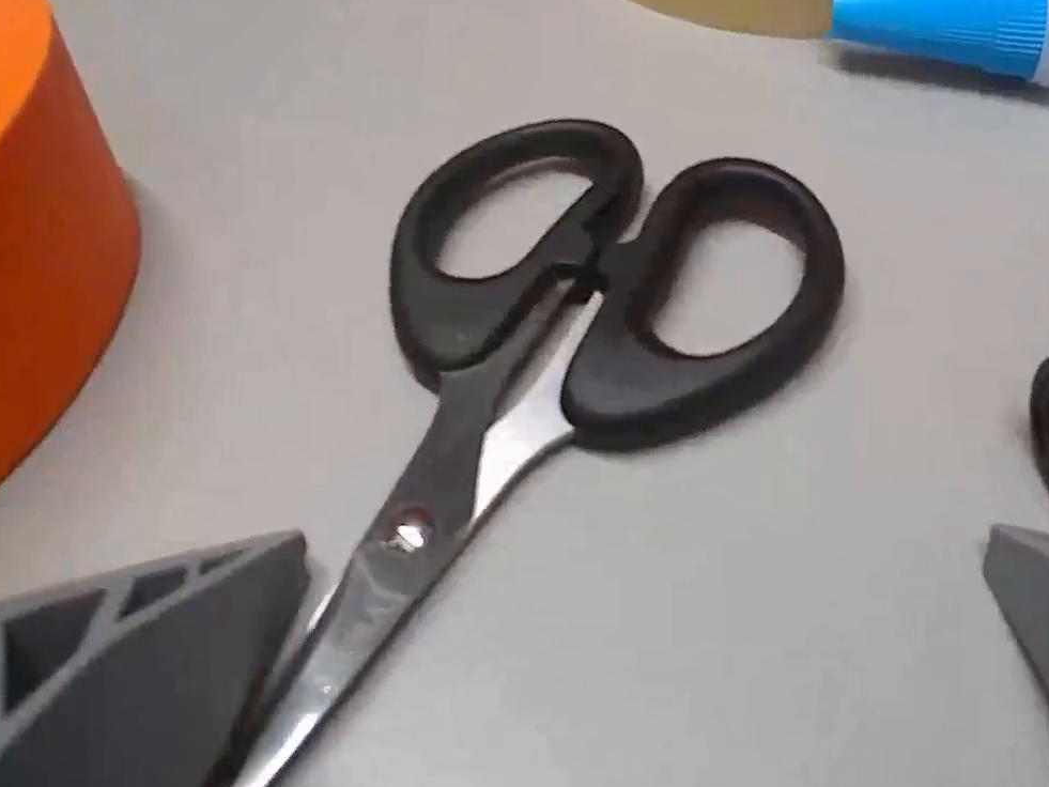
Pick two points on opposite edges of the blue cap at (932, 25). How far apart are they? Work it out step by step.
Physical size: about 3.7 cm
Endpoints: (831, 25), (1047, 25)
Size in the image = 1047 - 831 = 216 px
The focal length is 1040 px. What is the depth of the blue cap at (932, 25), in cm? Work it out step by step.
Depth = focal length * physical size / size in the image = 1040 * 3.7 / 216 = 17.8 cm
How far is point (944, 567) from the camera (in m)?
0.119
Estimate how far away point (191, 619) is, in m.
0.089
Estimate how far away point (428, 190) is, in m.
0.159
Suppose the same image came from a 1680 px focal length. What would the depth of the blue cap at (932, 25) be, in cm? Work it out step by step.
Depth = focal length * physical size / size in the image = 1680 * 3.7 / 216 = 28.8 cm
